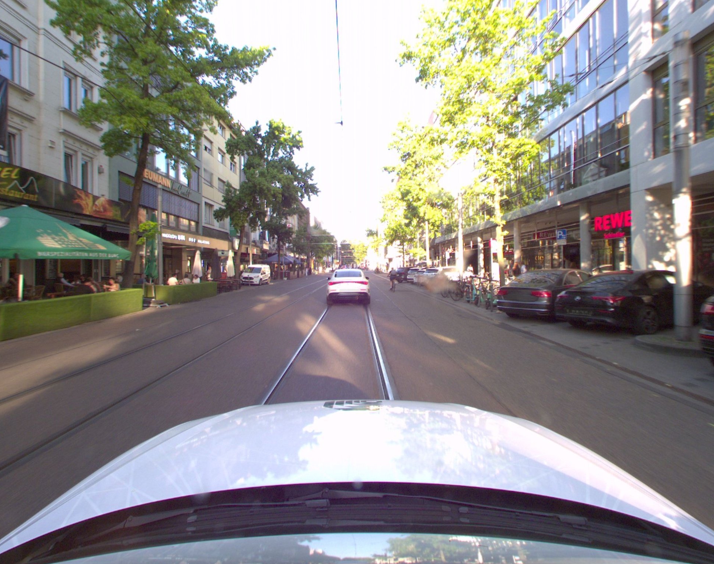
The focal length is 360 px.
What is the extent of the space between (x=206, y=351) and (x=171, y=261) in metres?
23.8

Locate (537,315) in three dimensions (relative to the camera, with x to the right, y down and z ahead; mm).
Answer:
(5681, 1035, 11565)

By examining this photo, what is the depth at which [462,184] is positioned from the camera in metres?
15.2

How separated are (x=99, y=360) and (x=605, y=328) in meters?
11.0

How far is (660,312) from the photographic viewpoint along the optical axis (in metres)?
8.28

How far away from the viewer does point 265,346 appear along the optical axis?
6.97m

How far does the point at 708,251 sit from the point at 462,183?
8.97 m

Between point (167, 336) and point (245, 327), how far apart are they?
6.05ft

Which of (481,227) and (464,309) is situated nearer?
(464,309)

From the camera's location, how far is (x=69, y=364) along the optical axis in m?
5.88

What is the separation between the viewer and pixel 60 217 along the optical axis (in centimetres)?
1310

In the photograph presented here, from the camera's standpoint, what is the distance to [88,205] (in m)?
14.7

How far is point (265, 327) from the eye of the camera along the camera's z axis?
30.5ft

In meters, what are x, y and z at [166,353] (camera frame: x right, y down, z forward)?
(-3.47, 1.27, 6.51)

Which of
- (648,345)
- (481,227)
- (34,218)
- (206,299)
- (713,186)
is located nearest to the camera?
(648,345)

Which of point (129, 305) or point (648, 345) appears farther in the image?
point (129, 305)

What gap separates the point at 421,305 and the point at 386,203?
30.5 m

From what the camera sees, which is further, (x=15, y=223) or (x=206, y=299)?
(x=206, y=299)

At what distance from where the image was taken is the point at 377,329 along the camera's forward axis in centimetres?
885

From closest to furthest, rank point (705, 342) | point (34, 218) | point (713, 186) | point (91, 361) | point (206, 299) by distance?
point (705, 342) < point (91, 361) < point (34, 218) < point (713, 186) < point (206, 299)

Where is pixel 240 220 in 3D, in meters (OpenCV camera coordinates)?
(-8.81, -4.58, 26.60)

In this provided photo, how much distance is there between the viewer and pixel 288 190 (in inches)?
1089

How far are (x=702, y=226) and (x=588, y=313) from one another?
9.25m
